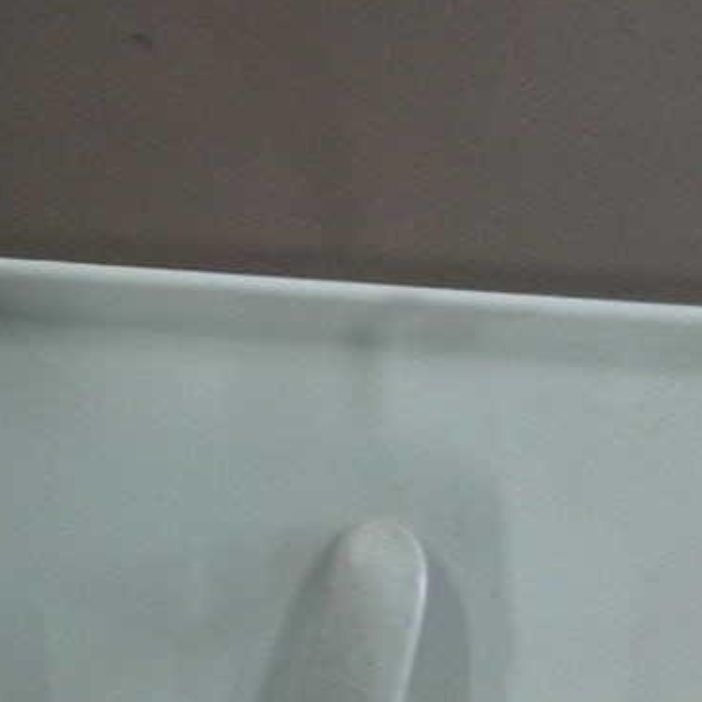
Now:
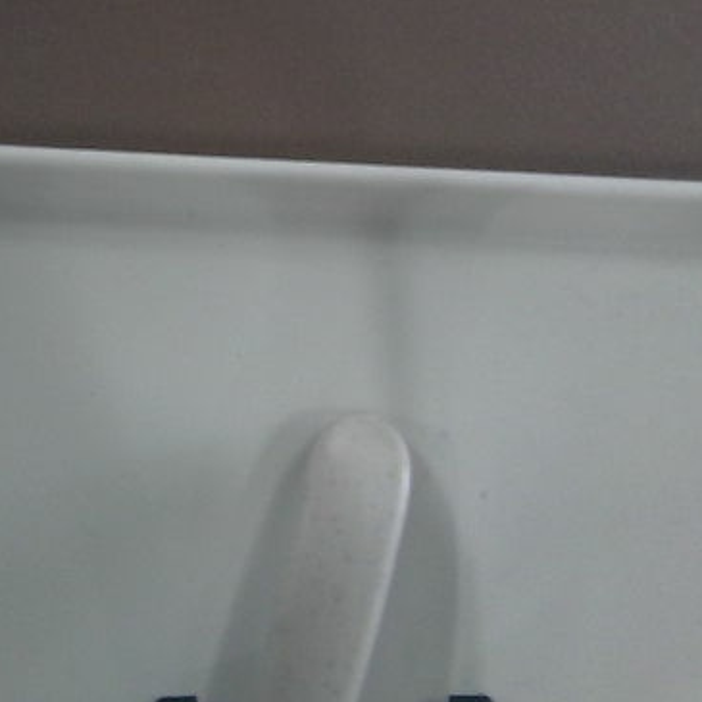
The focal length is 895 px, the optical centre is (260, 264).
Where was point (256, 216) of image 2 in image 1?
[283, 325]
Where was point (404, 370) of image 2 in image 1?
[420, 474]
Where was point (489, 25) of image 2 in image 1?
[504, 147]
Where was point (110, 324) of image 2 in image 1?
[143, 425]
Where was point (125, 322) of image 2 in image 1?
[158, 424]
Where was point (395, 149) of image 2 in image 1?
[414, 262]
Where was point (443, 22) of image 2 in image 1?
[460, 142]
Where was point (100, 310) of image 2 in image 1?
[134, 412]
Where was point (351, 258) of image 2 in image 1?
[371, 367]
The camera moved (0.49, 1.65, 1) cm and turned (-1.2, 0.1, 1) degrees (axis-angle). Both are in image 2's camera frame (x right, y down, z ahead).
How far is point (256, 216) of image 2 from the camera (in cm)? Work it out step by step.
Match in image 1: (283, 325)
Lens distortion: small
Without the rotation = (283, 325) rotated by (1.2, -0.1, -1) degrees = (282, 306)
Disparity in y = 306 - 216 = 90 px
Pixels from centre = 306 - 264 = 42 px
Depth = (focal length * move down - pixels from centre * move ahead) / disparity = (895 * 1.65 - 42 * 1) / 90 = (1476.75 - 42) / 90 = 1434.75 / 90 = 15.9 cm
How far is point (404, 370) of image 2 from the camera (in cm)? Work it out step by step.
Match in image 1: (420, 474)
Lens distortion: small
Without the rotation = (420, 474) rotated by (1.2, -0.1, -1) degrees = (421, 451)
Disparity in y = 451 - 370 = 81 px
Pixels from centre = 451 - 264 = 187 px
Depth = (focal length * move down - pixels from centre * move ahead) / disparity = (895 * 1.65 - 187 * 1) / 81 = (1476.75 - 187) / 81 = 1289.75 / 81 = 15.9 cm
